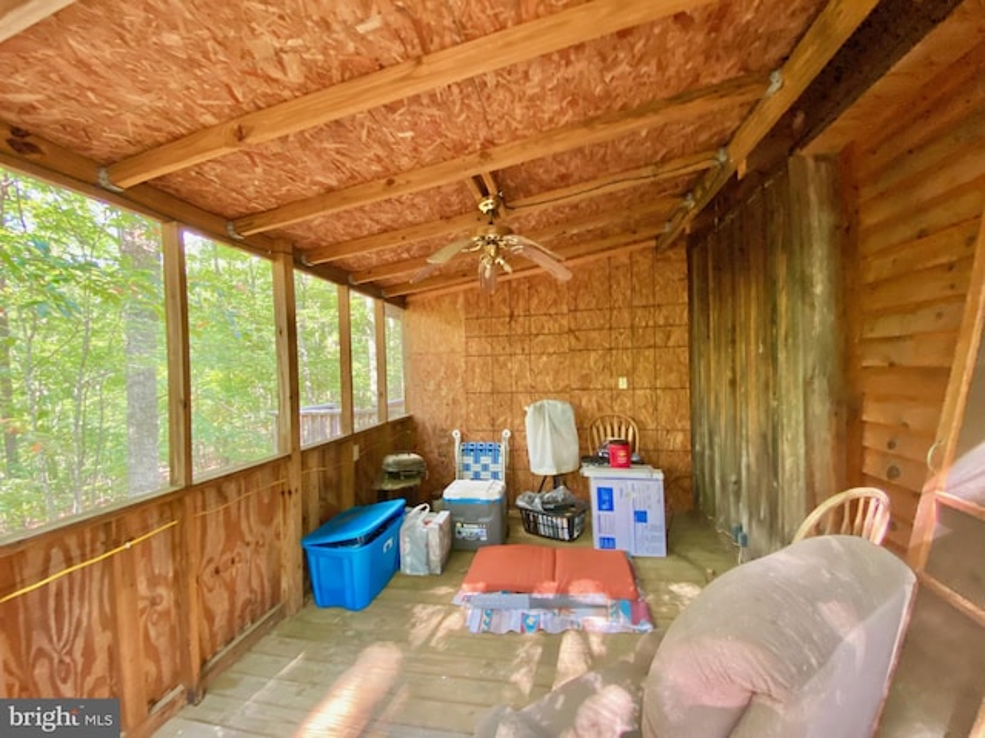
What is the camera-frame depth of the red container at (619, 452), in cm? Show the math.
Edge pixels: (619, 439), (619, 468)
Real size across the line of sight ≈ 26.2 cm
Size in pixels = 468 − 439 = 29 px
Focal length ≈ 390 px
Distance = focal length × real size / size in pixels = 390 × 26.2 / 29 = 352.3 cm
